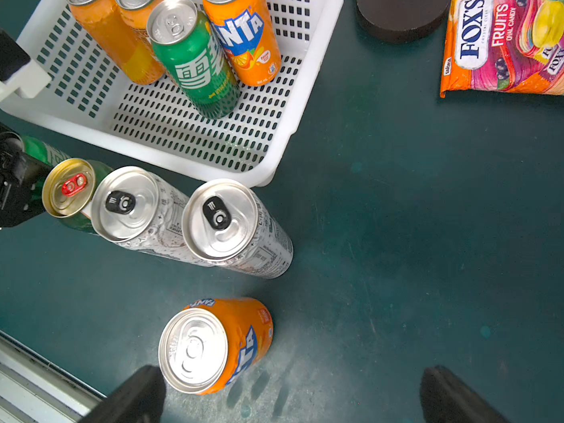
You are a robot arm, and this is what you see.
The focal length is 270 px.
Please give the horizontal and the vertical move that line up the jaws with the basket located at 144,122. Use a full sentence.
Answer: To face the basket head-on, the hand should translate 8.3 in to the left and 1.7 in up.
To get the tool pointing straight at the green can located at 184,41, which way do I go and by how much? Use a full sentence.
Answer: The sideways and vertical offset from the gripper's axis to the green can located at 184,41 is 4.0 in to the left and 4.9 in up.
What distance is the orange can located at 219,334 from the robot's fingertips? Use a full sentence.
Answer: From the end effector fingertips to the orange can located at 219,334 it is 4.5 in.
Measured only along the gripper's pointing direction, how far away from the fingertips is the basket? Use a full sentence.
Answer: The basket lies ahead of the gripper tips, along the gripper axis, by 14.0 in.
What is the forward (approach-axis) distance from the jaw tips to the green can located at 184,41? Use a full sentence.
Answer: The approach-axis offset between the TCP and the green can located at 184,41 is 9.8 in.
